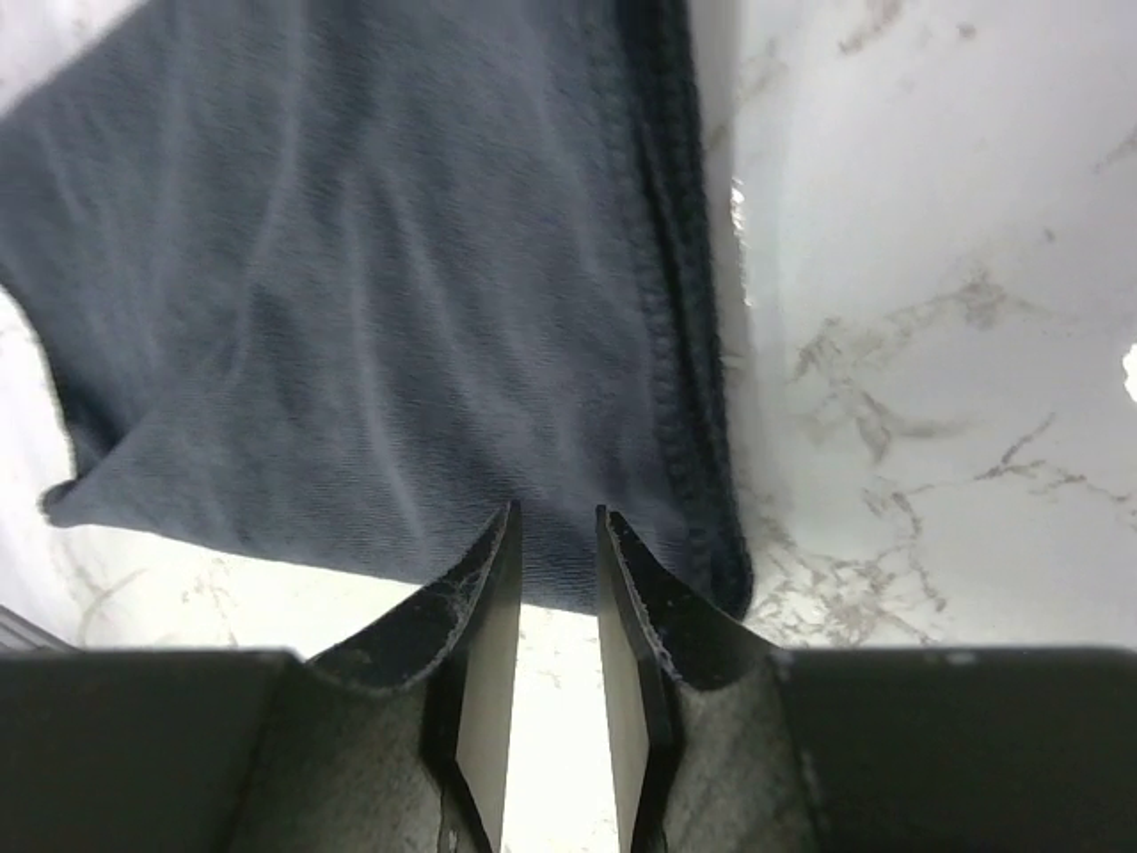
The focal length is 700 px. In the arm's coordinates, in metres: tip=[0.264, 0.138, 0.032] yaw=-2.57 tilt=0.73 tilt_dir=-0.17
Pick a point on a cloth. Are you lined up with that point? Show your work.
Cloth: pixel (361, 283)
Where the gripper would land if lowered straight down: (602, 489)
Offset right in the image: about -0.073 m
Offset up in the image: about 0.041 m
Image right, in the arm's axes = (cos(yaw), sin(yaw)) = (cos(-2.57), sin(-2.57)) = (-0.841, -0.541)
Image up, in the arm's axes = (-sin(yaw), cos(yaw)) = (0.541, -0.841)
Move = offset right * image right + offset up * image up = -0.073 * (-0.841, -0.541) + 0.041 * (0.541, -0.841) = (0.084, 0.005) m
Target = tip + move = (0.264, 0.138) + (0.084, 0.005) = (0.348, 0.143) m
Length of the move = sqrt(0.084^2 + 0.005^2) = 0.084 m
Lined up (within 0.02 m)? 0.084 >= 0.02, so no
